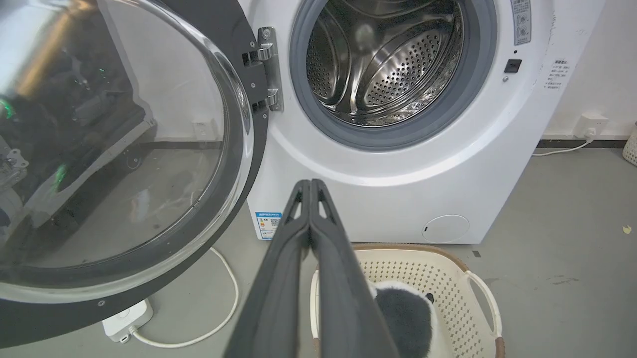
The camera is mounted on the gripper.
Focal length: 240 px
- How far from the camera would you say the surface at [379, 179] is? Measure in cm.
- ~53.8 centimetres.
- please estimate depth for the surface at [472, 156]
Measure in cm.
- ~47.5 centimetres.
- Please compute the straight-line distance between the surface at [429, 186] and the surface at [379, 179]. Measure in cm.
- ~10.7 centimetres.
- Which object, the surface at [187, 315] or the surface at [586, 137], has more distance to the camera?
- The surface at [586, 137].
